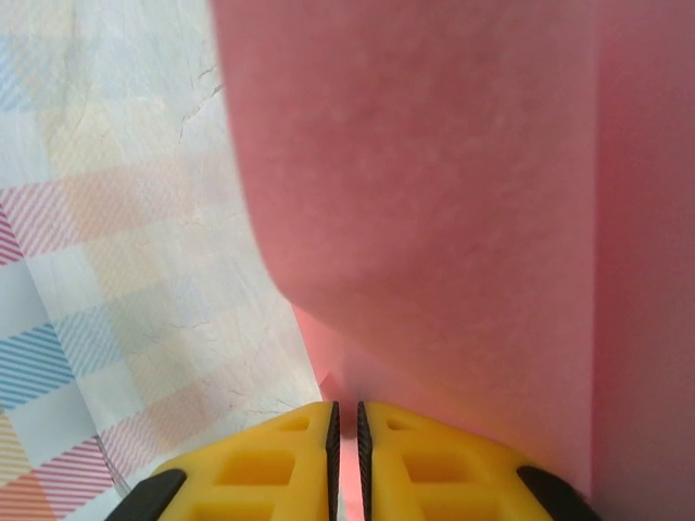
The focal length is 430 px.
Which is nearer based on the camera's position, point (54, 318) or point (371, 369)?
point (371, 369)

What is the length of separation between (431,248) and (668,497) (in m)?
0.042

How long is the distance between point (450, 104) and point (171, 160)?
94 mm

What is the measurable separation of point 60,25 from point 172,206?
0.083 meters

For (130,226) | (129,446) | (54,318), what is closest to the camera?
(130,226)

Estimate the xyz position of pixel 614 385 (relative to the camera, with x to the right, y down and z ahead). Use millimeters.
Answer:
(33, 15, 51)

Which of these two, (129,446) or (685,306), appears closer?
(685,306)

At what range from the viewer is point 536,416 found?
6.0 centimetres

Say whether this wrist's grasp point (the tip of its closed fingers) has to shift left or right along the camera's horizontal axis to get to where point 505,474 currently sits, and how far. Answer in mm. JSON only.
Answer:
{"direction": "right", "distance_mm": 22}

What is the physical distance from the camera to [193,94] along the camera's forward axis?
10.1 centimetres

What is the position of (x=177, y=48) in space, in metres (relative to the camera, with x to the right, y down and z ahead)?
(-0.039, -0.050, 0.099)

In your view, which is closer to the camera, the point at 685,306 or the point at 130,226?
the point at 685,306

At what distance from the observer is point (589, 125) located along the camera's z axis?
42 millimetres

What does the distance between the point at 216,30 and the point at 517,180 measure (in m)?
0.070

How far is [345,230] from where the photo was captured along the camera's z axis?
0.235 feet

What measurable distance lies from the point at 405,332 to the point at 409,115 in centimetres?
3.5

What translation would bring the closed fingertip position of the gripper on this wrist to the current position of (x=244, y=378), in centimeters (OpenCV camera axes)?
(-3.3, 0.2, 4.4)

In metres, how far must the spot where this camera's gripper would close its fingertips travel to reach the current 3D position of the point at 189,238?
0.075

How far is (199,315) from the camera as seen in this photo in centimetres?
14.7

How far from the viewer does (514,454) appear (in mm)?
66

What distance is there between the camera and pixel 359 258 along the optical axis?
7.2 cm

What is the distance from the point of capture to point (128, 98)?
12.8 centimetres

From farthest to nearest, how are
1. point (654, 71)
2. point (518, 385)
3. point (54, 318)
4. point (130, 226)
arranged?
point (54, 318) > point (130, 226) > point (518, 385) > point (654, 71)

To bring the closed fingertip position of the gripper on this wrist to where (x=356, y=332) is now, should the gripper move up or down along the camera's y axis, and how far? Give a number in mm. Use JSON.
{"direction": "up", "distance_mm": 22}

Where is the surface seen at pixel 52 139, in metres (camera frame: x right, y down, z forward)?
(-0.144, -0.061, 0.210)

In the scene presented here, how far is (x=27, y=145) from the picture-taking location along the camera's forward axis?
0.259 m
